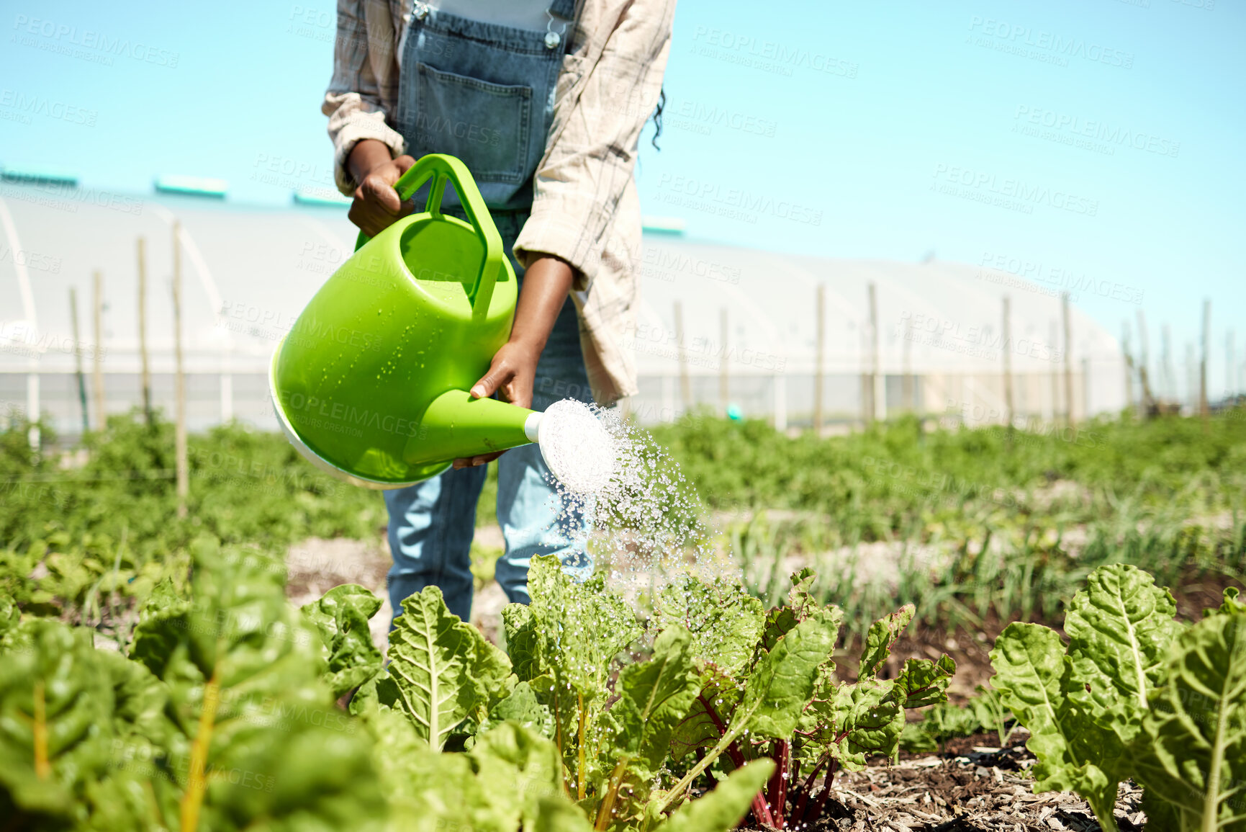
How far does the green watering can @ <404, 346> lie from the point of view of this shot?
Around 100.4 cm.

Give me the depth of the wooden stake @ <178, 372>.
I'd estimate 403.4 cm.

